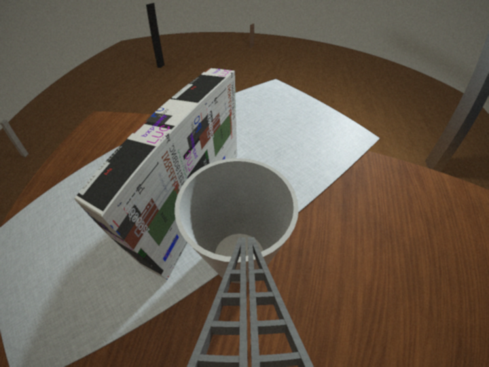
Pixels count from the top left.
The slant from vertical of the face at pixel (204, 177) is 7°.
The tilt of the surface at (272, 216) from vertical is 7°.
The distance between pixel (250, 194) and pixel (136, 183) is 0.092 m.
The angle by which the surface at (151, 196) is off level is 90°.
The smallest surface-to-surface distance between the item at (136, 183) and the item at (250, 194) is 0.017 m.
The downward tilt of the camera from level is 51°.
